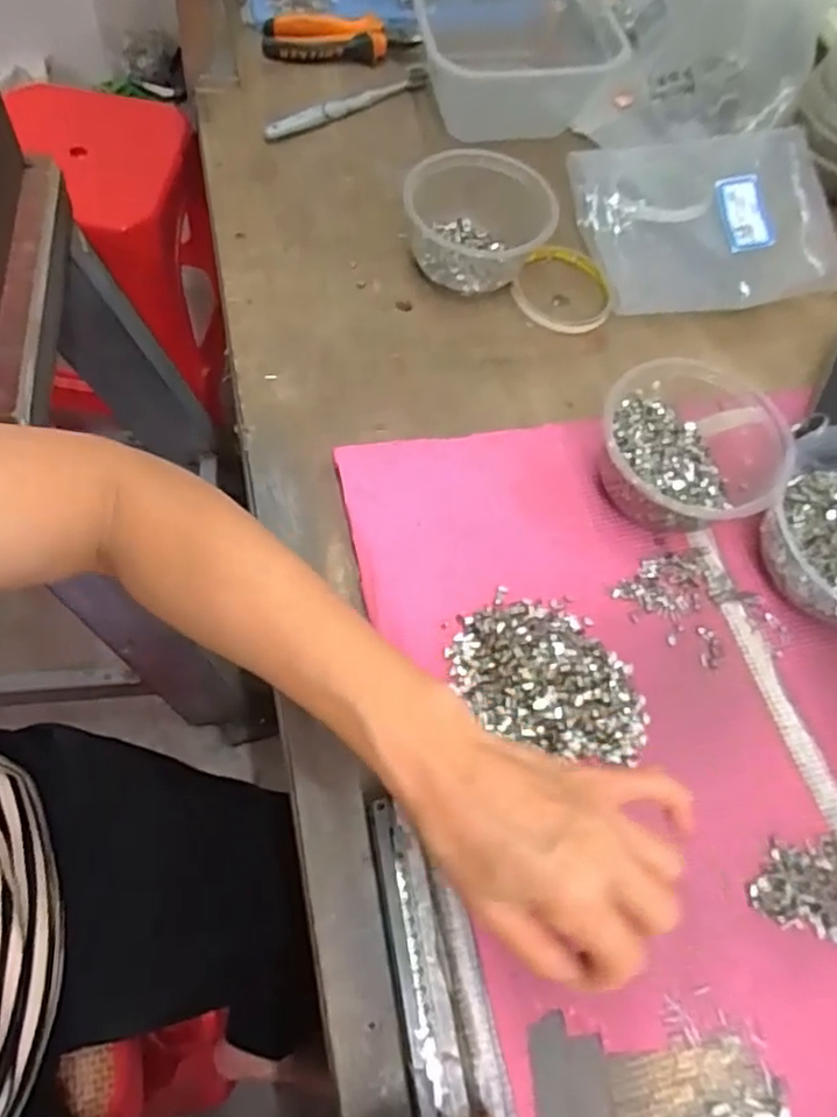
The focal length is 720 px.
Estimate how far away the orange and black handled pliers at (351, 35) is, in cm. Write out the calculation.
Edge pixels: (261, 37), (420, 40)
True span parallel to the image plane ~ 15.5 cm
Span in the image = sqrt((420 - 261)**2 + (40 - 37)**2) = 159 px
Depth = focal length * true span / span in the image = 720 * 15.5 / 159 = 70.2 cm
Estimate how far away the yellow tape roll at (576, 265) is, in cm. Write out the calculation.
Edge pixels: (509, 290), (610, 290)
True span parallel to the image plane ~ 8.2 cm
Span in the image = 610 - 509 = 101 px
Depth = focal length * true span / span in the image = 720 * 8.2 / 101 = 58.5 cm
